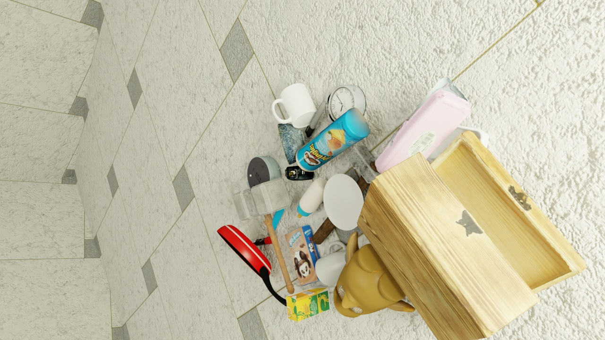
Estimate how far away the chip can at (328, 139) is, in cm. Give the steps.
Edge pixels: (297, 163), (365, 118)
True span across the view ≈ 19.2 cm
Apparent span = √((365 - 297)² + (163 - 118)²) = 82 px
Focal length ≈ 430 px
Depth = focal length × true span / apparent span = 430 × 19.2 / 82 = 100.7 cm
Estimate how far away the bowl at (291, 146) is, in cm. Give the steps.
Edge pixels: (281, 123), (292, 163)
True span across the view ≈ 11.1 cm
Apparent span = √((292 - 281)² + (163 - 123)²) = 41 px
Depth = focal length × true span / apparent span = 430 × 11.1 / 41 = 116.4 cm
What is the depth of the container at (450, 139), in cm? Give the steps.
Edge pixels: (426, 158), (489, 142)
True span across the view ≈ 12.0 cm
Apparent span = √((489 - 426)² + (158 - 142)²) = 65 px
Depth = focal length × true span / apparent span = 430 × 12.0 / 65 = 79.4 cm
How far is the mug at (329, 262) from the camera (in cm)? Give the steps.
Edge pixels: (341, 242), (322, 284)
True span across the view ≈ 11.6 cm
Apparent span = √((341 - 322)² + (284 - 242)²) = 46 px
Depth = focal length × true span / apparent span = 430 × 11.6 / 46 = 108.4 cm
